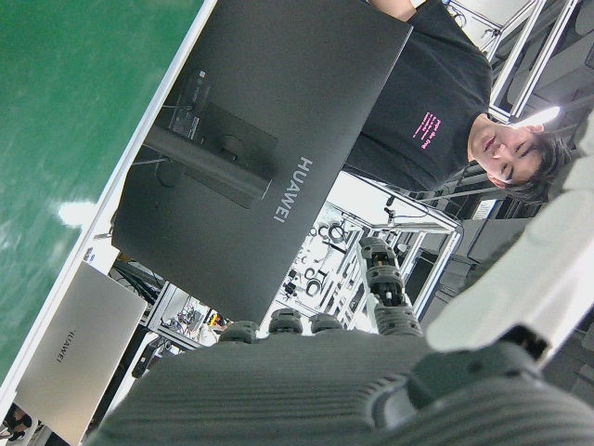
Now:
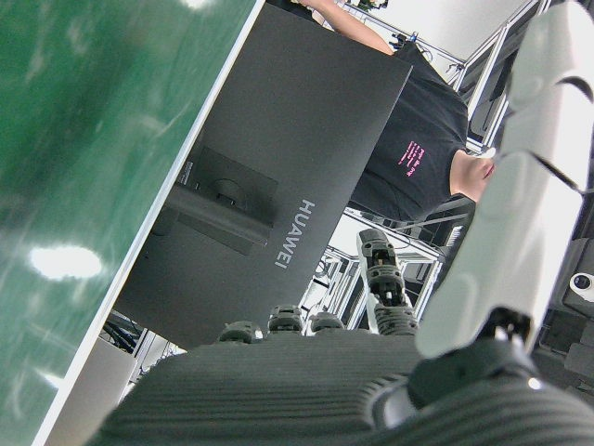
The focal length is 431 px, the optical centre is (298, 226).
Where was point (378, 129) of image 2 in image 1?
[375, 90]
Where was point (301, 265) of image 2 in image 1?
[298, 220]
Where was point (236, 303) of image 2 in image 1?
[237, 253]
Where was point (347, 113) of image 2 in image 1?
[346, 74]
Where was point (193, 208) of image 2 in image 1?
[195, 161]
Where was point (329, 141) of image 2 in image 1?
[327, 101]
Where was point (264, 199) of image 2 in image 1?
[264, 156]
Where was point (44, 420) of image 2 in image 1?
[40, 318]
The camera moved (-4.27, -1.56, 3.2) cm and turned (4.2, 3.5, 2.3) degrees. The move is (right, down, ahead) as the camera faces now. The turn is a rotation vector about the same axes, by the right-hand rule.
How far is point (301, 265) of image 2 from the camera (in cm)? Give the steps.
Match in image 1: (298, 220)
Lens distortion: small
Corrected for the turn = (298, 220) rotated by (-4.2, -3.5, -2.3) degrees = (272, 252)
Disparity in x = 272 − 301 = -29 px
Pixels from centre = 272 − 298 = -26 px
Depth = (focal length × move right − pixels from centre × move ahead) ÷ disparity = (431 × (-4.27) − (-26) × 3.2) ÷ (-29) = (-1840.37 − (-83.2)) ÷ (-29) = -1757.17 ÷ (-29) = 60.6 cm
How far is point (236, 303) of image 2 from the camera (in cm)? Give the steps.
Match in image 1: (237, 253)
Lens distortion: small
Corrected for the turn = (237, 253) rotated by (-4.2, -3.5, -2.3) degrees = (211, 288)
Disparity in x = 211 − 236 = -25 px
Pixels from centre = 211 − 298 = -87 px
Depth = (focal length × move right − pixels from centre × move ahead) ÷ disparity = (431 × (-4.27) − (-87) × 3.2) ÷ (-25) = (-1840.37 − (-278.4)) ÷ (-25) = -1561.97 ÷ (-25) = 62.5 cm
